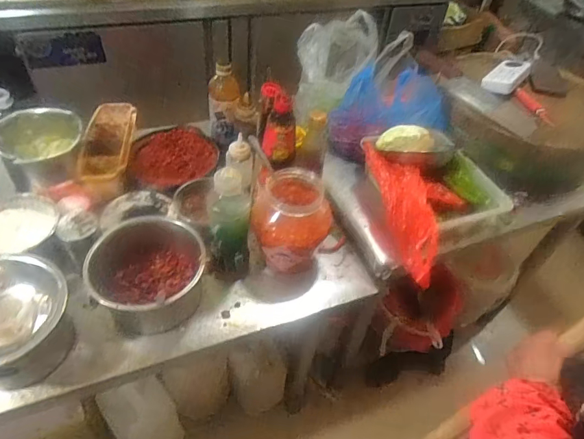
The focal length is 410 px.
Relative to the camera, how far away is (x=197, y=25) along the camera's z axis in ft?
5.302

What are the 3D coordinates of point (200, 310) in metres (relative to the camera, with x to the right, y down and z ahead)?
(-0.154, 0.154, 0.694)

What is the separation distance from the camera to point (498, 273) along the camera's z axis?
1286mm

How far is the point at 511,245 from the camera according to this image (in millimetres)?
1258

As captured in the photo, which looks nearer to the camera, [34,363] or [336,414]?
[34,363]

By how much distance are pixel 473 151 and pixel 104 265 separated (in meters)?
0.782

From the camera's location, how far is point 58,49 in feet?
4.641

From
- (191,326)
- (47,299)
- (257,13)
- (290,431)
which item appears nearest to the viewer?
(47,299)

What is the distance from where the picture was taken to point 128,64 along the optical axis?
1.593 m

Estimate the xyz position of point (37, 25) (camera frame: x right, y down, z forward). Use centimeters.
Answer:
(-82.0, -62.7, 132.3)

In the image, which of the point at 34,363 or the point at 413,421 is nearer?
the point at 34,363

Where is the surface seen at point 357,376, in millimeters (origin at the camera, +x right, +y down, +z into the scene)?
(217, 524, 1365)

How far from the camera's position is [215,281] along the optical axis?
73.2 centimetres

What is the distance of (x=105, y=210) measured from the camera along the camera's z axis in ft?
2.457

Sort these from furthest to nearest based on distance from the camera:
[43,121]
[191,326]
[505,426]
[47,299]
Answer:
[43,121]
[191,326]
[47,299]
[505,426]

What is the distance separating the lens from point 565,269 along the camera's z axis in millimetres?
1803

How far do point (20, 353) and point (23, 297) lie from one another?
10.8 cm

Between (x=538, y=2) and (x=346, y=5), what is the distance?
0.940 metres

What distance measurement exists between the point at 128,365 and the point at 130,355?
1.5 centimetres

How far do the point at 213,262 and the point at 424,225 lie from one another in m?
0.372

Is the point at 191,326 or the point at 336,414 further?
the point at 336,414

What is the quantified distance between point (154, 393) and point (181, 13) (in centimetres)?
130.8

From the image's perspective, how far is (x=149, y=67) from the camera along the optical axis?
65.31 inches
